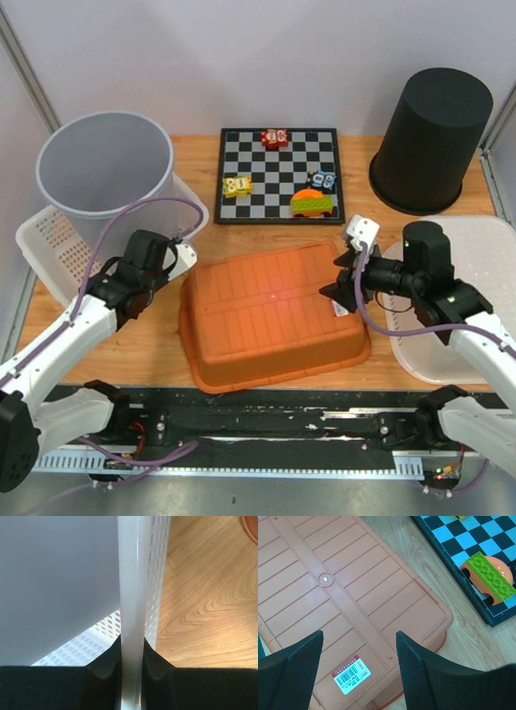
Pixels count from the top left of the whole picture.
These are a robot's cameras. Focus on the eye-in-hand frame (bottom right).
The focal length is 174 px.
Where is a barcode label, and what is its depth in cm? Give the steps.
Pixel: (353, 675)
Edge pixels: (337, 685), (364, 664)
Span in pixels = √((364 − 337)² + (685 − 664)²) = 34 px
Real span ≈ 4.0 cm
Distance = focal length × real span / span in pixels = 174 × 4.0 / 34 = 20.5 cm
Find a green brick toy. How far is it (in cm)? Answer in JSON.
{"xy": [491, 576], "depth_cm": 31.4}
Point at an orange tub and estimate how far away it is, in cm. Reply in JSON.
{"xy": [330, 593], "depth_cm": 23.7}
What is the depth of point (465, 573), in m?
0.343
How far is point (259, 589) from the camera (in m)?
0.236
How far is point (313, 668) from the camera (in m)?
0.122
